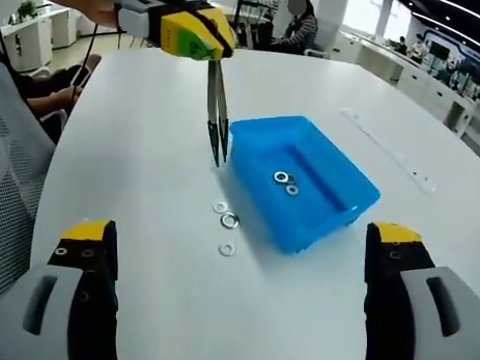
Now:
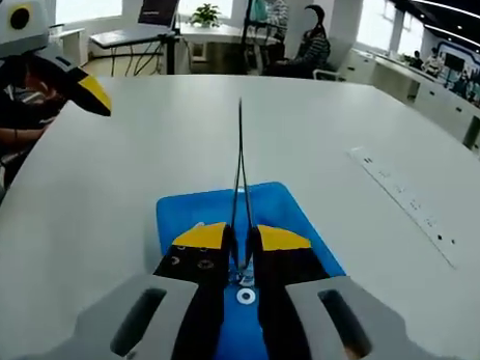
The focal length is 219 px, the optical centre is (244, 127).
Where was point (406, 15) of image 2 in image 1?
[394, 1]
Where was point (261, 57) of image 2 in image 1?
[251, 36]
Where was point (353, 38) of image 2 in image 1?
[339, 21]
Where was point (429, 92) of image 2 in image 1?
[412, 76]
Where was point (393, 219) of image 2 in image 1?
[378, 157]
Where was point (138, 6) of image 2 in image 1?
out of view
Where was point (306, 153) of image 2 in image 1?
[309, 109]
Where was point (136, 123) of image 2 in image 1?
[171, 85]
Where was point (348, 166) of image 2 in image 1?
[342, 120]
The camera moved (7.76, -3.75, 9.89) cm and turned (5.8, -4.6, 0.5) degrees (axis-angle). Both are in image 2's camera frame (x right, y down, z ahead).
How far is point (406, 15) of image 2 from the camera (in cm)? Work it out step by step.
In image 1: (394, 1)
Lens distortion: too large to triangulate
Depth ≈ 416.1 cm
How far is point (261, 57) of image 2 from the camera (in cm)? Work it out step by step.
In image 1: (251, 36)
Lens distortion: too large to triangulate
Depth ≈ 228.5 cm
